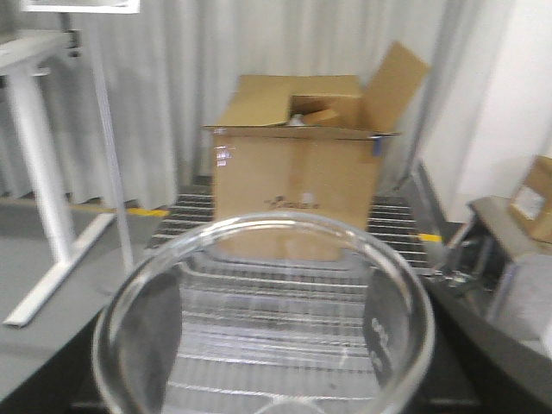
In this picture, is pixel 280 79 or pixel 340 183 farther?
pixel 280 79

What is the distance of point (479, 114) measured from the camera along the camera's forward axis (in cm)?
163.8

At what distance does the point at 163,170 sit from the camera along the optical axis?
75.81 inches

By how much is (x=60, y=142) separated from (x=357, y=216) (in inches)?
54.66

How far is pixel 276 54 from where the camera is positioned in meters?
1.747

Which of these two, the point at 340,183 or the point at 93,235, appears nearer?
the point at 340,183

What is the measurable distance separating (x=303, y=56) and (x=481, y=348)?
5.797 feet

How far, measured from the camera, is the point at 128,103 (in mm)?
1815

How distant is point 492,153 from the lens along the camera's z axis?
1.693m

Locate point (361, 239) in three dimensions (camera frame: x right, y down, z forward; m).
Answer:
(0.024, 0.013, 0.116)

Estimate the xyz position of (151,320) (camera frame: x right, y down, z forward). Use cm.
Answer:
(-3.1, 3.2, 10.6)

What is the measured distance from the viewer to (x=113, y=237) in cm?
187.9

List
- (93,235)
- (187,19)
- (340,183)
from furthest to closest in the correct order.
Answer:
(93,235), (187,19), (340,183)

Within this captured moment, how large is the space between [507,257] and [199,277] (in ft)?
4.620

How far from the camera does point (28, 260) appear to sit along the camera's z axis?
68.24 inches

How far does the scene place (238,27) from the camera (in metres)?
1.698

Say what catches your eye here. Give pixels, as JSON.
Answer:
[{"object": "beaker", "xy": [264, 328]}]

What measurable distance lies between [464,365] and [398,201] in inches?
71.19
